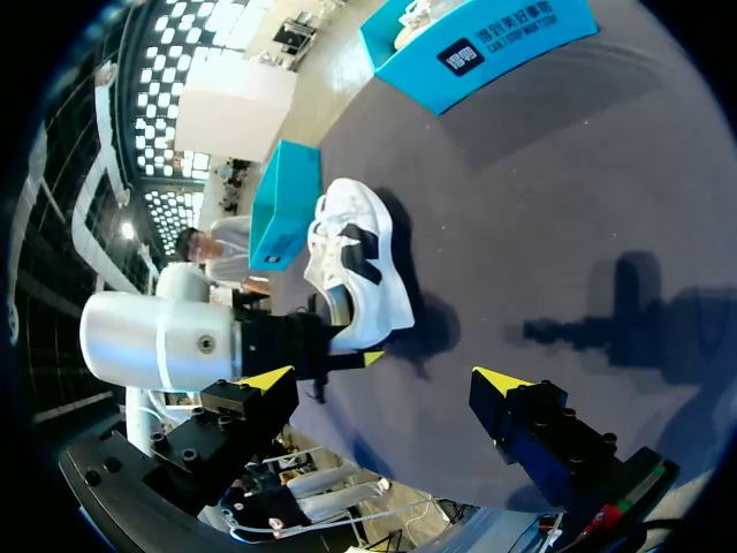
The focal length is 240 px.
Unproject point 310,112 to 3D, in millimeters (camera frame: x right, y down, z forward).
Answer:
(-1214, -2793, 3106)

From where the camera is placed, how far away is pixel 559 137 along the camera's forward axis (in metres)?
0.196

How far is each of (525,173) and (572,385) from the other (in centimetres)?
25.5

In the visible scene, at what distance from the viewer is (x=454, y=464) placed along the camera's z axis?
0.962 ft

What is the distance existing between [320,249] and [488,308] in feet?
0.829

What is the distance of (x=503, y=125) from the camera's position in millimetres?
252

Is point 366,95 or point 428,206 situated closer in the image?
point 428,206

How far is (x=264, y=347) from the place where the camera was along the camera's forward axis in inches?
8.49

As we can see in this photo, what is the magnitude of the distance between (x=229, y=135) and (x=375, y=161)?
6.005 metres

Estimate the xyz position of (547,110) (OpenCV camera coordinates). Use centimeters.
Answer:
(21.2, -22.5, 19.9)

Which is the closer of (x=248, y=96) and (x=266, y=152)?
(x=248, y=96)

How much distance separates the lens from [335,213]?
1.154ft

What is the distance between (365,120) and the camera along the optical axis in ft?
1.653

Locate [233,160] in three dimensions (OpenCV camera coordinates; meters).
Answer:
(-4.506, -3.646, 5.498)

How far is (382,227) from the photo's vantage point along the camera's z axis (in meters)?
0.358

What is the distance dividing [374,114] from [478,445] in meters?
0.682

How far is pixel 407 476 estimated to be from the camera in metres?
0.365

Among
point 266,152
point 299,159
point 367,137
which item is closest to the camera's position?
point 367,137

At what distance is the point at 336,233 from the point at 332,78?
3.912 m

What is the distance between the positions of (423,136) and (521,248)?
0.261 meters

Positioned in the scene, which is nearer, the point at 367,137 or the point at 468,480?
the point at 468,480

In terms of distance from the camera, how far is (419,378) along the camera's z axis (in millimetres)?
361

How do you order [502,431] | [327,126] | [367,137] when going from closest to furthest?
[502,431]
[367,137]
[327,126]
